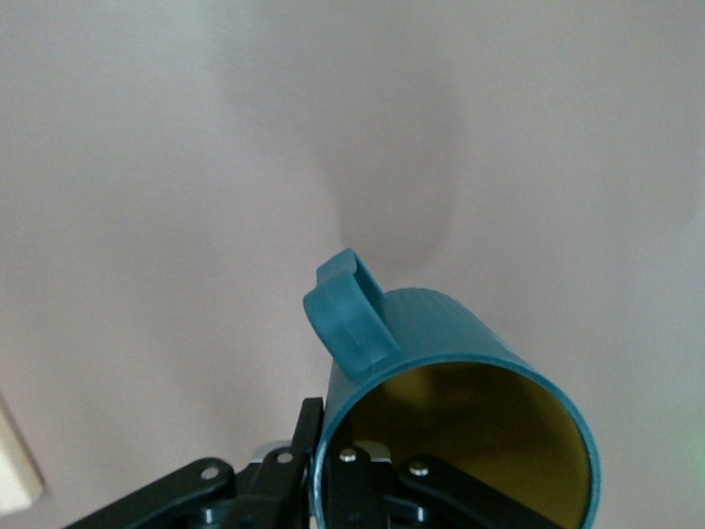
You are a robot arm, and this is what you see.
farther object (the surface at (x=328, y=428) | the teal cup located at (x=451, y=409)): The teal cup located at (x=451, y=409).
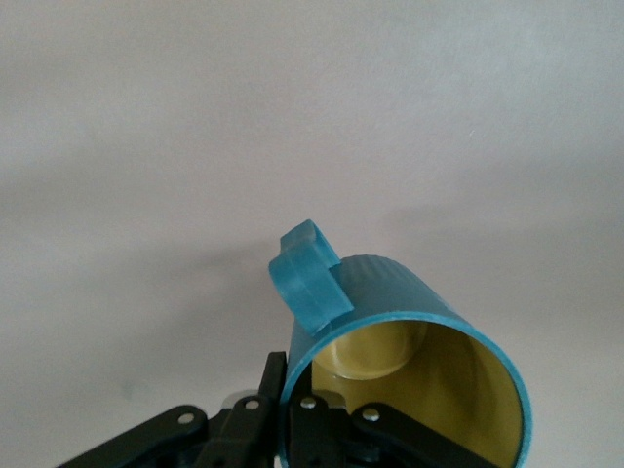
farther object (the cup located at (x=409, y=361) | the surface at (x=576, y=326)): The surface at (x=576, y=326).
